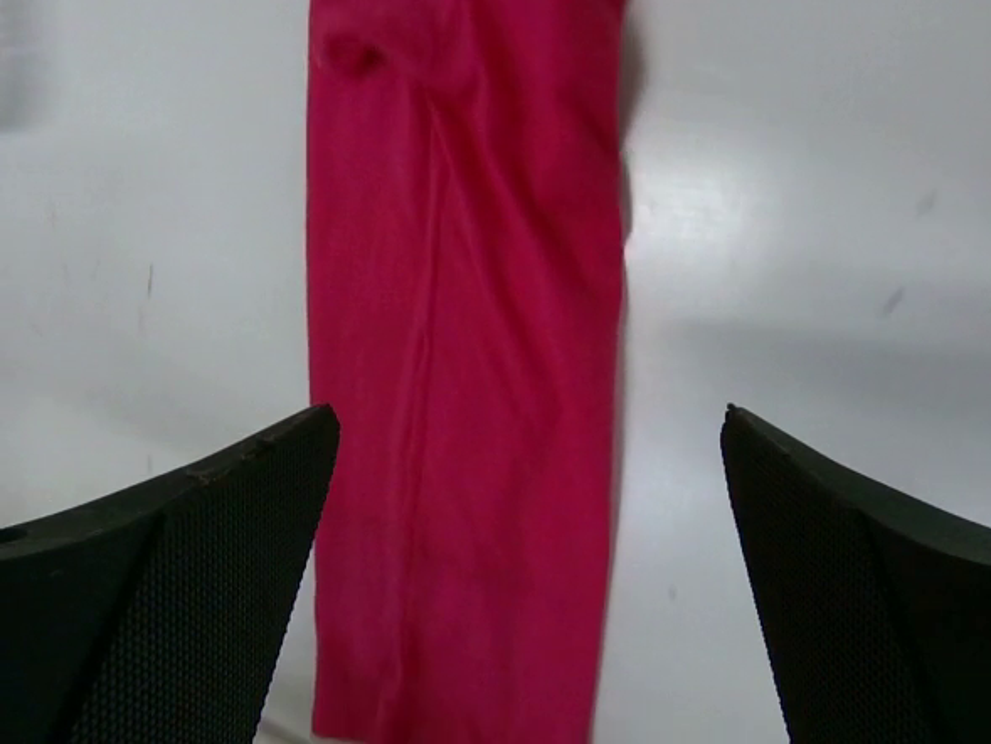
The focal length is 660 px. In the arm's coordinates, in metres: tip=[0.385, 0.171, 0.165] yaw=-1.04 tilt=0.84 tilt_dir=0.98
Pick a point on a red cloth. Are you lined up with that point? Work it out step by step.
Red cloth: at (465, 172)
Where the gripper would land if it went straight down: (693, 347)
Error right in the image ≈ -0.099 m
Error up in the image ≈ 0.074 m
Image right, in the arm's axes = (cos(yaw), sin(yaw)) = (cos(-1.04), sin(-1.04)) = (0.506, -0.862)
Image up, in the arm's axes = (-sin(yaw), cos(yaw)) = (0.862, 0.506)
Move = error right · image right + error up · image up = -0.099 · (0.506, -0.862) + 0.074 · (0.862, 0.506) = (0.014, 0.123) m
Goal = tip + move = (0.385, 0.171) + (0.014, 0.123) = (0.399, 0.294) m
Length of the move = √(0.014² + 0.123²) = 0.124 m
Lined up (within 0.02 m)? 0.124 ≥ 0.02, so no
